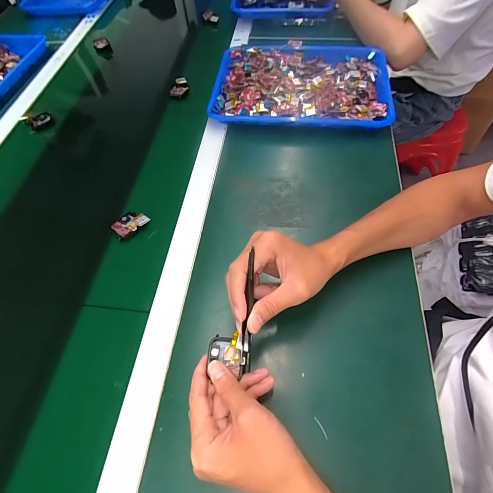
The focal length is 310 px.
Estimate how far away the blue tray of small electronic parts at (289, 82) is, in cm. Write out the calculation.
Edges: (213, 87), (392, 93)
True size: about 35.7 cm
Size in the image = sqrt((392 - 213)^2 + (93 - 87)^2) = 179 px
Depth = focal length * true size / size in the image = 310 * 35.7 / 179 = 61.8 cm
